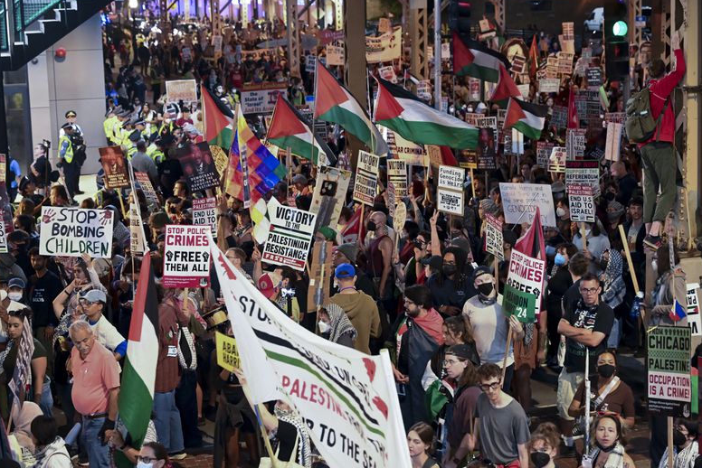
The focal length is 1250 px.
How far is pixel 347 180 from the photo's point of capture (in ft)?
46.0

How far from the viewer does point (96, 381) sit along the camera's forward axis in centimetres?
947

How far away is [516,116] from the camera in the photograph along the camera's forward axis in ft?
63.3

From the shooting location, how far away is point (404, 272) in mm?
13602

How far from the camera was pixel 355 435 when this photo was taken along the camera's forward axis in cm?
556

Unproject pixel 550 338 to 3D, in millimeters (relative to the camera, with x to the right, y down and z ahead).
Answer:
(2180, 1142, 13641)

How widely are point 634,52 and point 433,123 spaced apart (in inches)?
597

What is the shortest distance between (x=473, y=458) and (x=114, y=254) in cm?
705

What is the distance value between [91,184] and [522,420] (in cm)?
2348

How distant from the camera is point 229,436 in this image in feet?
31.8

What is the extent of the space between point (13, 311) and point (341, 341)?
2813 millimetres

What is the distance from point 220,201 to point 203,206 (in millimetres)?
1659

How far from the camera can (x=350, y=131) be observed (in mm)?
16107

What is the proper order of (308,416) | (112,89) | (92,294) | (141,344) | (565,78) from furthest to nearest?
1. (112,89)
2. (565,78)
3. (92,294)
4. (141,344)
5. (308,416)

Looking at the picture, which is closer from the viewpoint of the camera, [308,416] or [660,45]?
[308,416]

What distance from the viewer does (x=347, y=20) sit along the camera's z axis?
71.6 feet

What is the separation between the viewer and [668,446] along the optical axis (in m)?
7.86

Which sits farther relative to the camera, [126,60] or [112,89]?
[126,60]

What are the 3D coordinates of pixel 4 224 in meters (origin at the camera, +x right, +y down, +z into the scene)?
(-3.65, -0.10, 13.17)

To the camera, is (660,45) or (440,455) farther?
(660,45)

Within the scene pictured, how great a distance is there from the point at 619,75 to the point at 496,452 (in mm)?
12057

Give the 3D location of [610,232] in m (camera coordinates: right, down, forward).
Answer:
(3.23, -0.02, 15.57)

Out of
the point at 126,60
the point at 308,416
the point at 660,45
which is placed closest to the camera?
the point at 308,416
